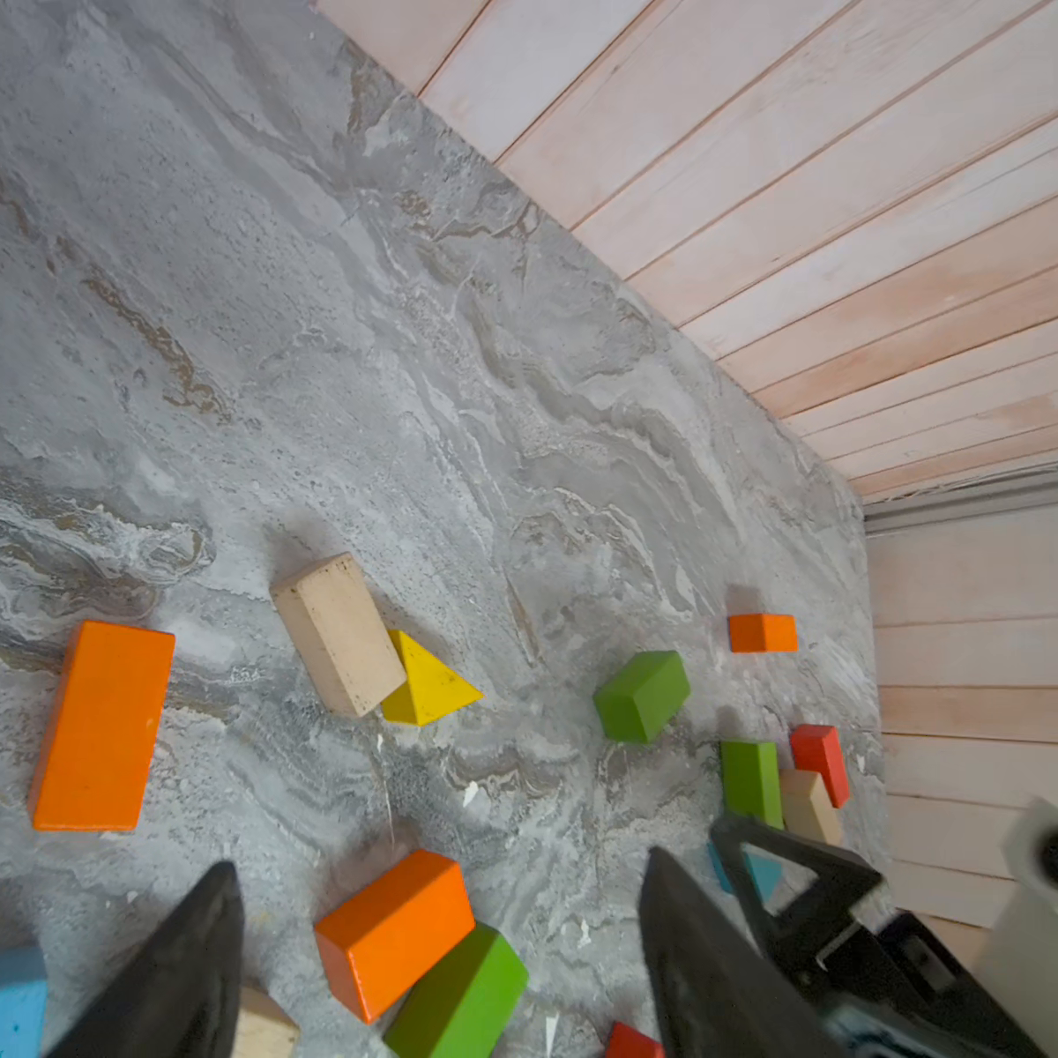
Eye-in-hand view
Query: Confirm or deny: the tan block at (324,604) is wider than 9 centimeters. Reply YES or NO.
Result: NO
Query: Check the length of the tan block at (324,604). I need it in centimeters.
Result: 6.1 centimeters.
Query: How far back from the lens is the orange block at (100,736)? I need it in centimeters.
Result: I'd say 18.6 centimeters.
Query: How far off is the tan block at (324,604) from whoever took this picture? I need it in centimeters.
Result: It's about 23.8 centimeters away.
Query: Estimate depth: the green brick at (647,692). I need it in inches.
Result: Approximately 14.1 inches.
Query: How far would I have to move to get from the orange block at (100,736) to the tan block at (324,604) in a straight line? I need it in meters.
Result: ~0.086 meters
